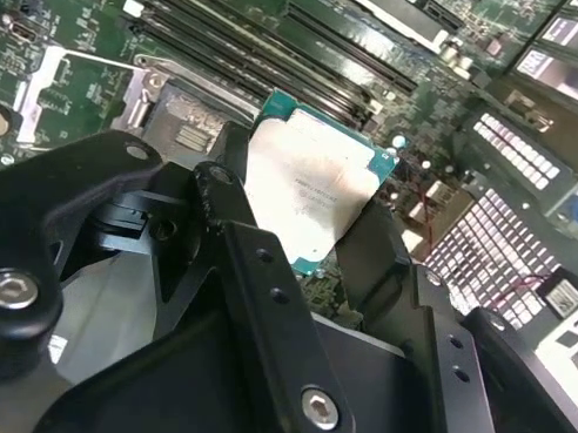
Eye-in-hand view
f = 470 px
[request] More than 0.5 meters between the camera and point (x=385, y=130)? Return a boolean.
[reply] false
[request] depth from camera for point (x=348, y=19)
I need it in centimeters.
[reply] 26.4
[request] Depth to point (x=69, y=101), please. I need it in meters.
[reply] 0.280
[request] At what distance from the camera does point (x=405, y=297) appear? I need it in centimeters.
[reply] 11.5
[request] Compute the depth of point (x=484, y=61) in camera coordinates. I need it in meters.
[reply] 0.279
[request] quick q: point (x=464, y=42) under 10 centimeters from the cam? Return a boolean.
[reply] false
